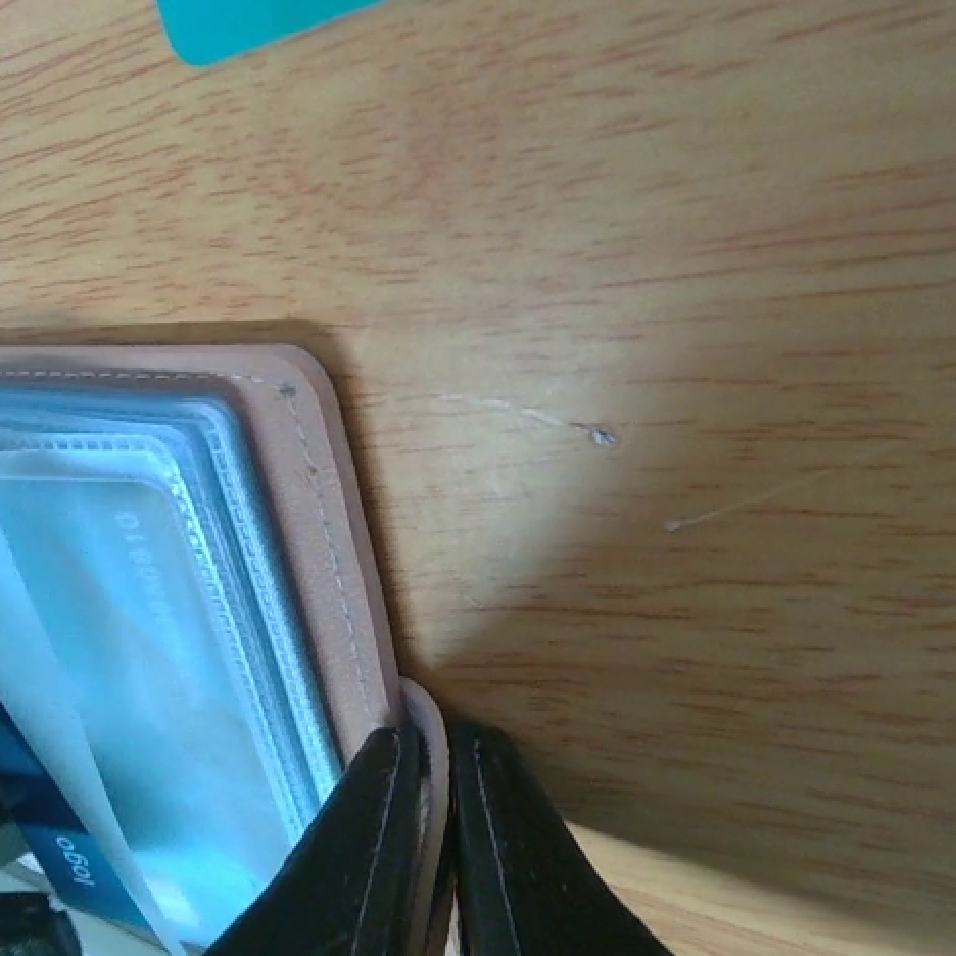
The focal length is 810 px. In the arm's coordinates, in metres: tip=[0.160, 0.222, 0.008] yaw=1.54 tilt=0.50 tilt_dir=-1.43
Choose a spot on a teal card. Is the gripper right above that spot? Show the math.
Teal card: pixel (209, 31)
Going straight down, the gripper lands at: (438, 769)
Gap right in the image ≈ -0.022 m
Gap up in the image ≈ 0.076 m
Image right, in the arm's axes = (cos(yaw), sin(yaw)) = (cos(1.54), sin(1.54)) = (0.031, 1.000)
Image up, in the arm's axes = (-sin(yaw), cos(yaw)) = (-1.000, 0.031)
Move = gap right × image right + gap up × image up = -0.022 × (0.031, 1.000) + 0.076 × (-1.000, 0.031) = (-0.077, -0.020) m
Goal = tip + move = (0.160, 0.222) + (-0.077, -0.020) = (0.083, 0.202) m
Distance to move = √((-0.077)² + (-0.020)²) = 0.080 m
Lined up (within 0.02 m)? 0.080 ≥ 0.02, so no
